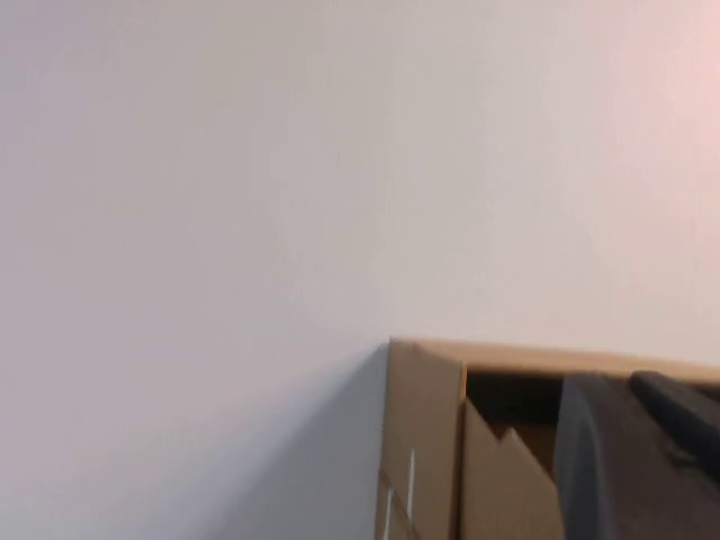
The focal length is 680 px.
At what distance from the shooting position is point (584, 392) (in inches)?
4.21

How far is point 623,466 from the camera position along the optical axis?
0.282 ft

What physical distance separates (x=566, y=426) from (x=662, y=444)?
2.3 cm

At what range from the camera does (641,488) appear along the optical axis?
0.265 ft

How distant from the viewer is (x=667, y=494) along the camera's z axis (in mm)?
80

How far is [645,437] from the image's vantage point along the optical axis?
0.09 meters

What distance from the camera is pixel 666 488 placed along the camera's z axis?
81mm

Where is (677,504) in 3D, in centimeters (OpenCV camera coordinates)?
(3.6, 2.6, 7.8)

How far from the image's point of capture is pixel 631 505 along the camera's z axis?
0.08 metres

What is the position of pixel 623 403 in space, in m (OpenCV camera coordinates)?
(0.039, 0.019, 0.102)

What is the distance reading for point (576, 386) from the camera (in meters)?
0.11

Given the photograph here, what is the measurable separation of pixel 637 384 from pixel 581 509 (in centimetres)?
2.2

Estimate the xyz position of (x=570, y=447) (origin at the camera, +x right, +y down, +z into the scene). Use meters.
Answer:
(0.033, 0.027, 0.109)

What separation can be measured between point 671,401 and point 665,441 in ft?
0.04

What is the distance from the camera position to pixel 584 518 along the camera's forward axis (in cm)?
10.1
